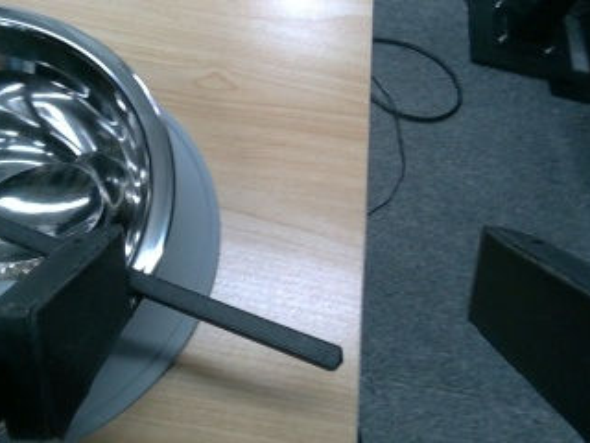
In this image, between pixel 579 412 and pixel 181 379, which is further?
pixel 181 379

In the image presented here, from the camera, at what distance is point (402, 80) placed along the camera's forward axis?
1.096 meters

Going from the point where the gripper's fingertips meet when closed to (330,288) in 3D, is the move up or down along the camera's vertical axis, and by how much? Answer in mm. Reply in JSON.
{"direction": "down", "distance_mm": 21}

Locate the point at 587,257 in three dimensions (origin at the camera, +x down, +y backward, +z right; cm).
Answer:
(8.5, -99.4, 68.4)

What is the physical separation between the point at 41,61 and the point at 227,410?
0.458 feet

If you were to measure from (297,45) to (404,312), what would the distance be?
0.742m

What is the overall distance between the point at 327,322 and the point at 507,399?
84.8 cm

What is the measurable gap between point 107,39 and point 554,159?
1184 millimetres

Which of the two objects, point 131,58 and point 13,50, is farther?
point 131,58

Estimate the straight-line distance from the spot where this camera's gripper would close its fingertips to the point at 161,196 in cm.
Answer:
4.1

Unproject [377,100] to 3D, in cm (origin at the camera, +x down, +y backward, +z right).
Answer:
(-31.2, -105.2, 20.9)

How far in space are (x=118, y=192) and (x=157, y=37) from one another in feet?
0.331

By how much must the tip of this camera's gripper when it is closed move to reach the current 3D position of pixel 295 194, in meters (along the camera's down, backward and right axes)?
(-0.018, -0.067, 0.000)

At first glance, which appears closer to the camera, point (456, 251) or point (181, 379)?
point (181, 379)

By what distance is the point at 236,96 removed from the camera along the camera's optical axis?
193 millimetres

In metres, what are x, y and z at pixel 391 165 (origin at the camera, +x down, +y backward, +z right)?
(-0.135, -0.987, 0.231)

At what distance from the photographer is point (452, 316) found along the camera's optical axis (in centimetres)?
87.7

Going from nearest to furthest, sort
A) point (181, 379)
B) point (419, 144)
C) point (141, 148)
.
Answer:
point (141, 148)
point (181, 379)
point (419, 144)

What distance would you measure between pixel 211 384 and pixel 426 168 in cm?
94.8

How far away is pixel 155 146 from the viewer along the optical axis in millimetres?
119

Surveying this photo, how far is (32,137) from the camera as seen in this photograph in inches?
5.77

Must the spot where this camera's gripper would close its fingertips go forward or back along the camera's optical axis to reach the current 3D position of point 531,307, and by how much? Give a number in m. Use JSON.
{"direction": "back", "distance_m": 0.033}

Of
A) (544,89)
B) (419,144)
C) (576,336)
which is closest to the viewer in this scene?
(576,336)

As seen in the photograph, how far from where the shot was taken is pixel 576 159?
1.107m

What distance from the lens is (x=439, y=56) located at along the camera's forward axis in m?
1.154

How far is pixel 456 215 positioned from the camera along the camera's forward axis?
97.2cm

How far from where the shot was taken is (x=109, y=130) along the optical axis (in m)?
0.137
